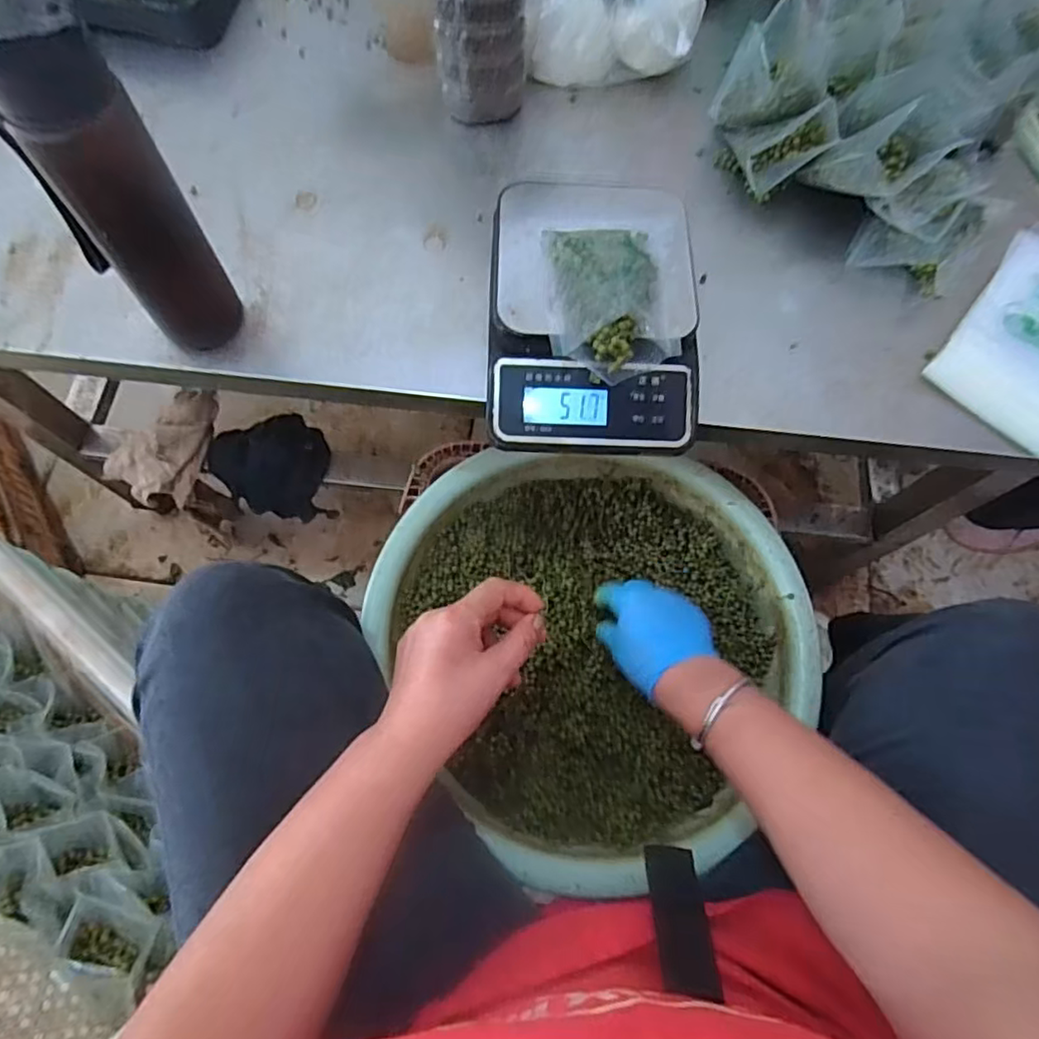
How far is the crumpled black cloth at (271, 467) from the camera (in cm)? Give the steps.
Endpoints: (204, 460), (332, 459)
Real size ≈ 15.0 cm
Apparent size = √((332 − 204)² + (460 − 459)²) = 128 px
Focal length ≈ 630 px
Distance = focal length × real size ÷ apparent size = 630 × 15.0 ÷ 128 = 73.8 cm
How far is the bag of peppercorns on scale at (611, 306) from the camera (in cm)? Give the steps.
Endpoints: (610, 228), (610, 383)
Real size ≈ 10.9 cm
Apparent size = 383 − 228 = 155 px
Distance = focal length × real size ÷ apparent size = 630 × 10.9 ÷ 155 = 44.3 cm
